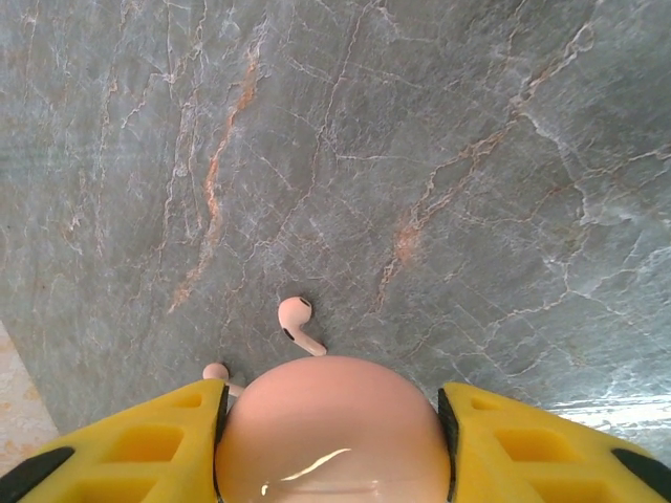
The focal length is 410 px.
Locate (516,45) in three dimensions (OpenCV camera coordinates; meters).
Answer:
(0.054, -0.062, 0.123)

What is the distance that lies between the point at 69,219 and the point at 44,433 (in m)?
0.393

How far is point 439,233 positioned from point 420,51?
64mm

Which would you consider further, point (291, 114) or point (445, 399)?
point (291, 114)

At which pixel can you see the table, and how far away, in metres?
(419,157), 0.150 metres

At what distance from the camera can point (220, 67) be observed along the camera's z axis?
19.0 cm

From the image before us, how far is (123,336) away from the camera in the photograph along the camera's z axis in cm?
32.4

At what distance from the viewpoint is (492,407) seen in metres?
0.078

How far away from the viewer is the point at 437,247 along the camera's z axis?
0.511ft

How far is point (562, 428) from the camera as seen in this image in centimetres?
6.9

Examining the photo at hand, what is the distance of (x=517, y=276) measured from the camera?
5.61 inches

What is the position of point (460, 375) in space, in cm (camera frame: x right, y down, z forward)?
(4.9, 5.2, 16.5)

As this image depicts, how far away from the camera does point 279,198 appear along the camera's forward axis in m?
0.193

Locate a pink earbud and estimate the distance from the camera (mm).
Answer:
(296, 324), 195 mm

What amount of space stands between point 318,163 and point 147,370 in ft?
0.782

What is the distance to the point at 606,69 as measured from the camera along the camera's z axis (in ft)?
0.371

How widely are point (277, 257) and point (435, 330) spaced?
85mm

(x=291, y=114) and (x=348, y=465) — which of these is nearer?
(x=348, y=465)
